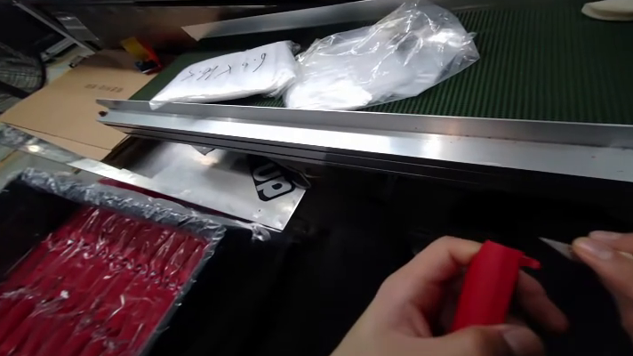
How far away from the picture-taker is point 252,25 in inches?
23.04

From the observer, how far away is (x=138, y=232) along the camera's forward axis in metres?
0.652

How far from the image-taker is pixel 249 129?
1.404 ft

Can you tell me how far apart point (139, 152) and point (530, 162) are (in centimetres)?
87.8

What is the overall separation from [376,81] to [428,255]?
27.4cm

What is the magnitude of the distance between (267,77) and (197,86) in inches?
4.58

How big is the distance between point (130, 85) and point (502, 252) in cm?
109.7

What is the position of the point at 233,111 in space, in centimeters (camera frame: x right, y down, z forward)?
(-11.5, -12.7, 40.0)

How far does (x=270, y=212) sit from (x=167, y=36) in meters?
0.749

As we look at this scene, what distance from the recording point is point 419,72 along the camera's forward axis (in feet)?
1.071

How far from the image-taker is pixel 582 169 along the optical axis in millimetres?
199

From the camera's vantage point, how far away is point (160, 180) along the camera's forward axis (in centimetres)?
77.3

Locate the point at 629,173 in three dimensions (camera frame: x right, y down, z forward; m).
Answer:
(0.233, -0.002, 0.183)

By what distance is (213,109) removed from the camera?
1.396 feet

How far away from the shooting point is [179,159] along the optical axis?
0.790 m

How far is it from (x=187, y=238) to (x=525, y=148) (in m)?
0.588

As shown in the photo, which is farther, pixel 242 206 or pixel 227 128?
pixel 242 206

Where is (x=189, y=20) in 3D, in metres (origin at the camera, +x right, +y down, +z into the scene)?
(-0.338, -0.555, 0.706)

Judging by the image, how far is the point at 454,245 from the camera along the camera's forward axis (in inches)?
6.08
